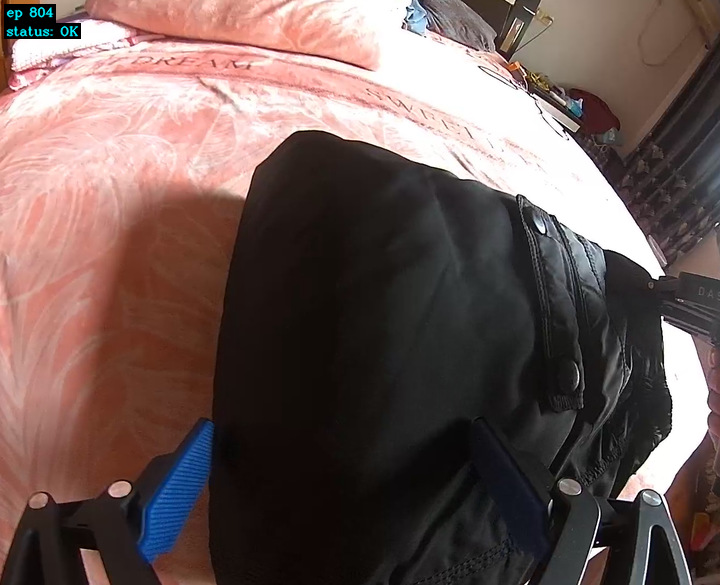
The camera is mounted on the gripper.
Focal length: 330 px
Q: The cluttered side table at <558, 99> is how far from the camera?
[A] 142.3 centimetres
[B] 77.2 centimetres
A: A
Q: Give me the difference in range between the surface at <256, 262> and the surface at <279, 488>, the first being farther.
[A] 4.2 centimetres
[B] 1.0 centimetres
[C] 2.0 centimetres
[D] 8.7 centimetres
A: A
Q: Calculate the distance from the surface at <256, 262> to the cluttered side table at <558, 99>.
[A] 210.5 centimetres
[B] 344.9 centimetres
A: A
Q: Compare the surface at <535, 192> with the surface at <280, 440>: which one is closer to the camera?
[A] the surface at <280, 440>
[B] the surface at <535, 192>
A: A
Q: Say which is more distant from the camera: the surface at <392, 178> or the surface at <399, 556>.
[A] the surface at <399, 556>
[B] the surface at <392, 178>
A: B
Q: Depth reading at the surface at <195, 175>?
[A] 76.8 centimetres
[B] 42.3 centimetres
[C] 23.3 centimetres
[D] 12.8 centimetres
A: C
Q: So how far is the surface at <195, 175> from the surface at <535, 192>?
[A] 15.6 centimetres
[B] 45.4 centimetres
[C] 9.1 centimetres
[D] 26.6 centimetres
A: B
